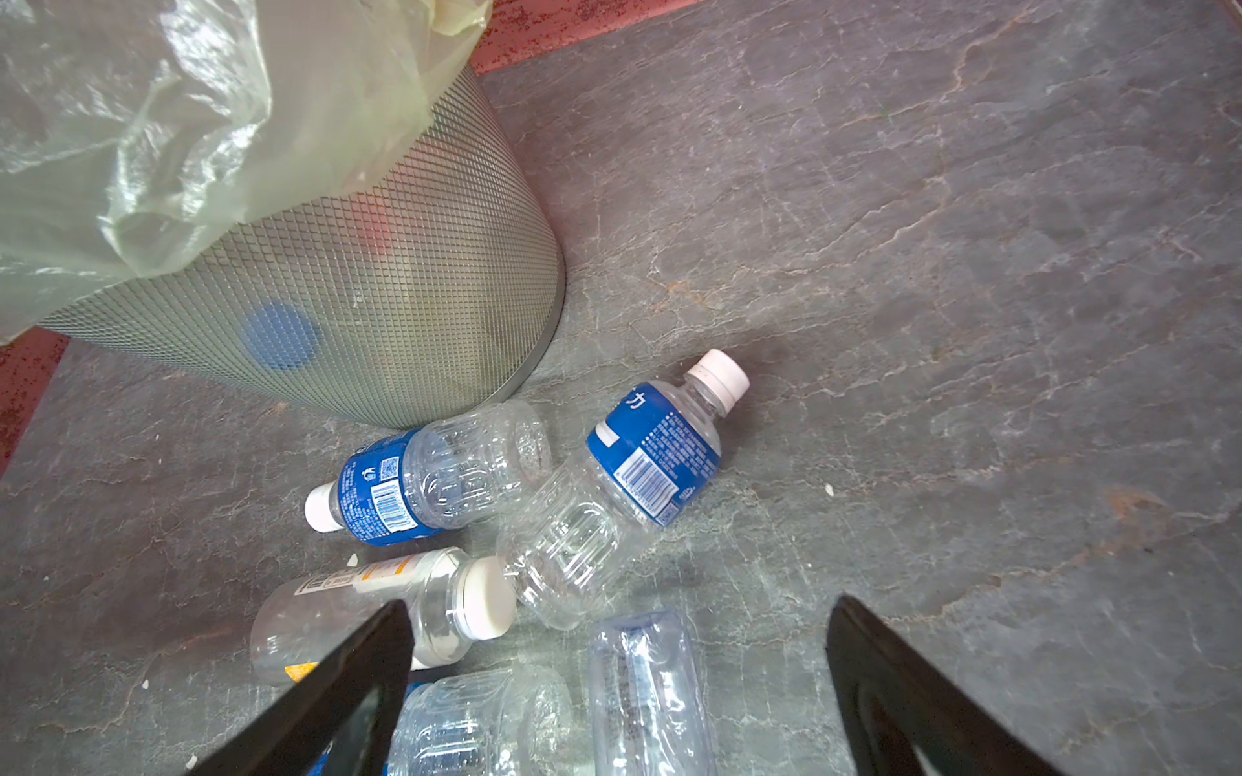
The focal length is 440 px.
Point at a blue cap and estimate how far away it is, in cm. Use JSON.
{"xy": [279, 337], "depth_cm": 20.7}
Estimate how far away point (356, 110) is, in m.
0.129
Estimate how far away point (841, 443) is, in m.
0.252
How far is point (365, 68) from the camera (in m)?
0.127
